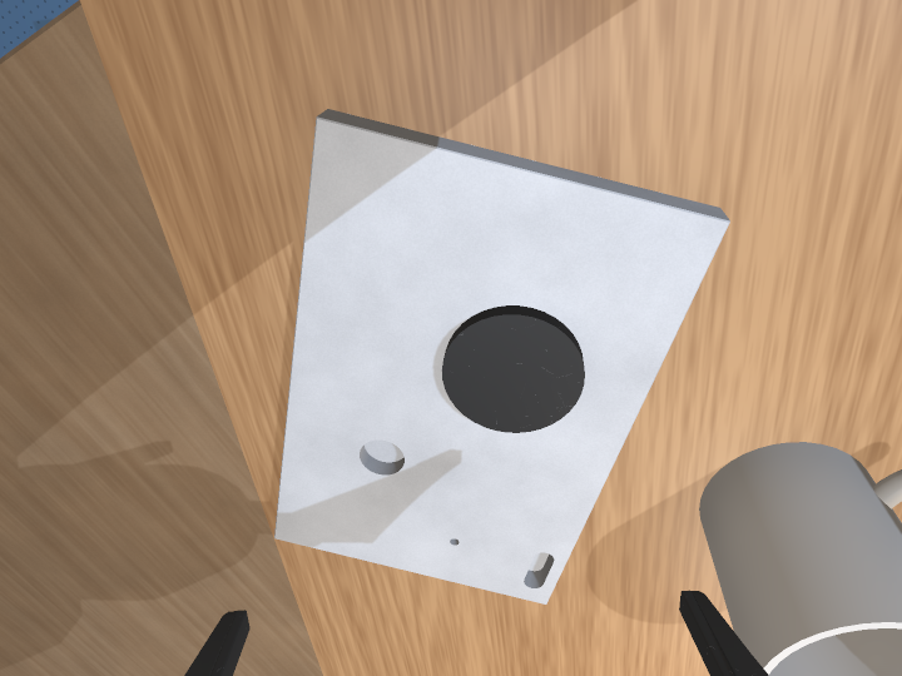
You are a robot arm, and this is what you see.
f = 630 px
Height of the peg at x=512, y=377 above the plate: 0.007 m
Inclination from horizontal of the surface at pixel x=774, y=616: 90°
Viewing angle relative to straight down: 31°
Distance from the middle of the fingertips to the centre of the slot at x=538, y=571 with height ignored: 0.125 m
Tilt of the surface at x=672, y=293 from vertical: 90°
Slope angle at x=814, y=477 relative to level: 90°
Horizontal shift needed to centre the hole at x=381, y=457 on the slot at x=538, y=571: 0.098 m
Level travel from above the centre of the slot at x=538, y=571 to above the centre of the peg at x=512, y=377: 0.118 m
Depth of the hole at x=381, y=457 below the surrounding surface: 0.008 m
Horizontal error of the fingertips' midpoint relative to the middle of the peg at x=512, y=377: 0.010 m
